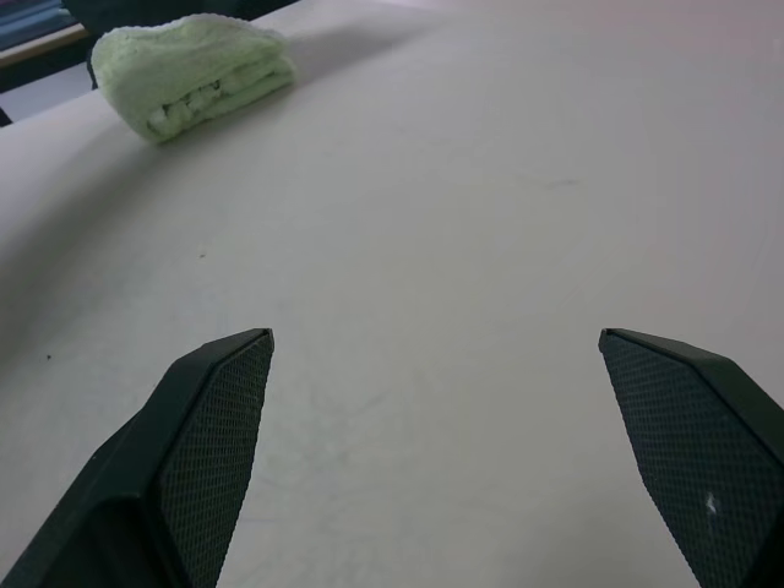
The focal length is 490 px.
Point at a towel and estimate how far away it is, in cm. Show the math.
Pixel: (178, 74)
Endpoints: (107, 100), (261, 30)
Apparent size = sqrt((261 - 107)^2 + (100 - 30)^2) = 169 px
Physical size ≈ 14.3 cm
Depth = focal length * physical size / apparent size = 490 * 14.3 / 169 = 41.5 cm
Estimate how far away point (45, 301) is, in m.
0.273
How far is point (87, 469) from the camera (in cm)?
6.0
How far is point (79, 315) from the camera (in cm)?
25.8
